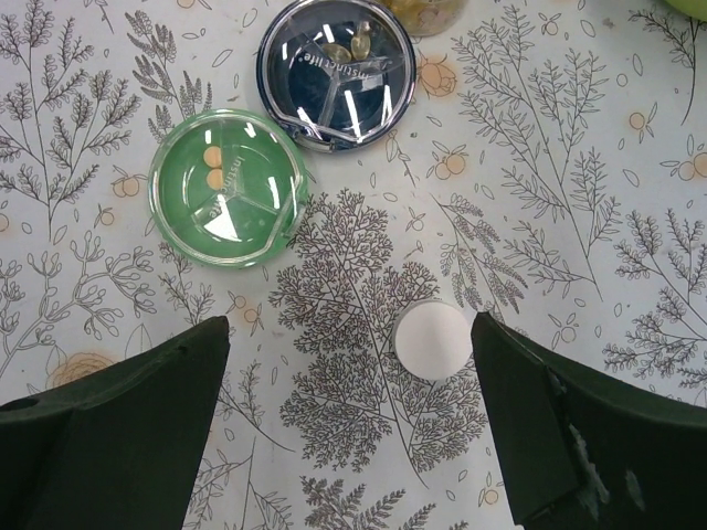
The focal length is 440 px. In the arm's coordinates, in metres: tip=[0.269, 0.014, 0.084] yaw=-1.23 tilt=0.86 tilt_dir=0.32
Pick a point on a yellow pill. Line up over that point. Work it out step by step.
Yellow pill: at (212, 155)
Where the gripper would land: (347, 305)
Gap right in the image ≈ -0.066 m
Gap up in the image ≈ 0.073 m
Image right, in the arm's axes = (cos(yaw), sin(yaw)) = (cos(-1.23), sin(-1.23)) = (0.334, -0.942)
Image up, in the arm's axes = (-sin(yaw), cos(yaw)) = (0.942, 0.334)
Move = gap right × image right + gap up × image up = -0.066 × (0.334, -0.942) + 0.073 × (0.942, 0.334) = (0.047, 0.087) m
Goal = tip + move = (0.269, 0.014) + (0.047, 0.087) = (0.316, 0.101) m
Distance to move = √(0.047² + 0.087²) = 0.099 m
Lined up before moving (within 0.02 m)? 0.099 ≥ 0.02, so no
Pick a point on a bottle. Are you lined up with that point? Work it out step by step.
Bottle: at (423, 17)
Where the gripper would land: (347, 305)
Gap right in the image ≈ 0.035 m
Gap up in the image ≈ 0.137 m
Image right, in the arm's axes = (cos(yaw), sin(yaw)) = (cos(-1.23), sin(-1.23)) = (0.334, -0.942)
Image up, in the arm's axes = (-sin(yaw), cos(yaw)) = (0.942, 0.334)
Move = gap right × image right + gap up × image up = 0.035 × (0.334, -0.942) + 0.137 × (0.942, 0.334) = (0.141, 0.013) m
Goal = tip + move = (0.269, 0.014) + (0.141, 0.013) = (0.410, 0.027) m
Distance to move = √(0.141² + 0.013²) = 0.142 m
Lined up (within 0.02 m)? 0.142 ≥ 0.02, so no
